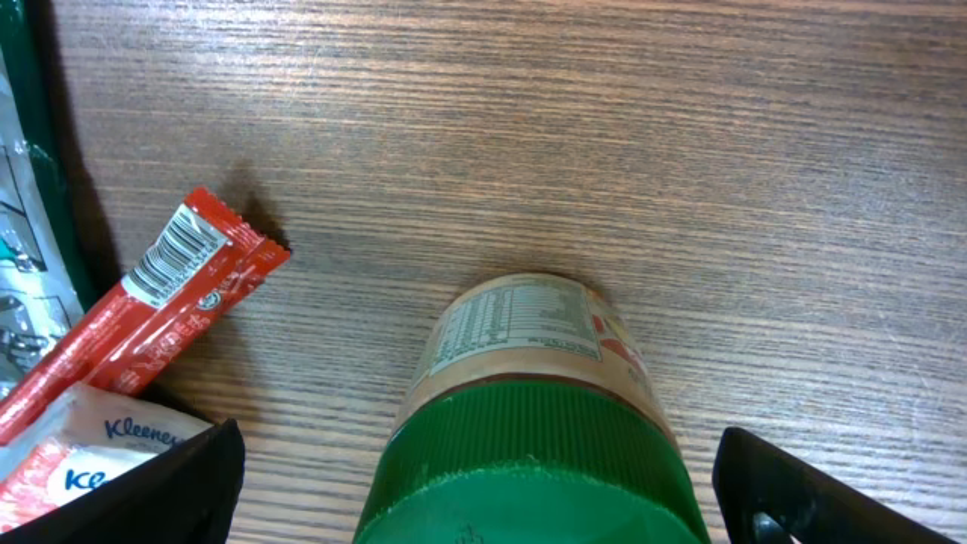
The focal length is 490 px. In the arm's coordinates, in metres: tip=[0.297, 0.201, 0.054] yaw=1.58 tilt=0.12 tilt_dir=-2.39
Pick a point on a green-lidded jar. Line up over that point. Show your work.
Green-lidded jar: pixel (532, 458)
Going straight down, the gripper lands at: (477, 451)
Error right in the image: about 0.009 m
Error up in the image: about 0.011 m
Image right, in the arm's axes = (cos(yaw), sin(yaw)) = (cos(1.58), sin(1.58)) = (-0.009, 1.000)
Image up, in the arm's axes = (-sin(yaw), cos(yaw)) = (-1.000, -0.009)
Move = error right * image right + error up * image up = 0.009 * (-0.009, 1.000) + 0.011 * (-1.000, -0.009) = (-0.011, 0.009) m
Goal = tip + move = (0.297, 0.201) + (-0.011, 0.009) = (0.286, 0.210) m
Distance to move = sqrt((-0.011)^2 + 0.009^2) = 0.014 m
Lined up already (within 0.02 m)? 0.014 < 0.02, so yes
